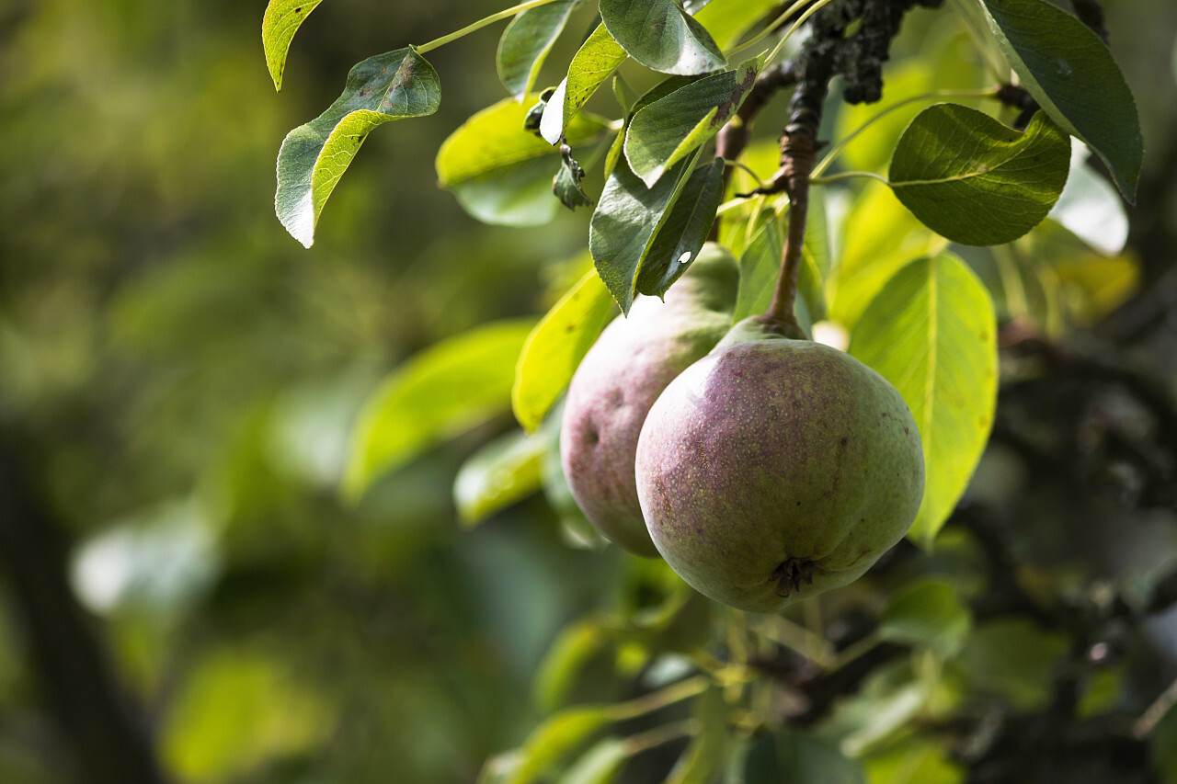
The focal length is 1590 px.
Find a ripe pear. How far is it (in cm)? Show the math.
Position in the image: (635, 389)
Edges: (581, 508), (709, 243)
Apparent size = √((709 − 581)² + (508 − 243)²) = 294 px
Physical size ≈ 6.3 cm
Depth = focal length × physical size ÷ apparent size = 1590 × 6.3 ÷ 294 = 34.1 cm
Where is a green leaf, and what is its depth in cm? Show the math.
Position in the image: (936, 371)
Edges: (927, 258), (929, 545)
Apparent size = √((929 − 927)² + (545 − 258)²) = 287 px
Physical size ≈ 7.0 cm
Depth = focal length × physical size ÷ apparent size = 1590 × 7.0 ÷ 287 = 38.8 cm
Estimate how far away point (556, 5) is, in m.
0.333
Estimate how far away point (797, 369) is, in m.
0.298
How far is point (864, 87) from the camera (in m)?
0.344
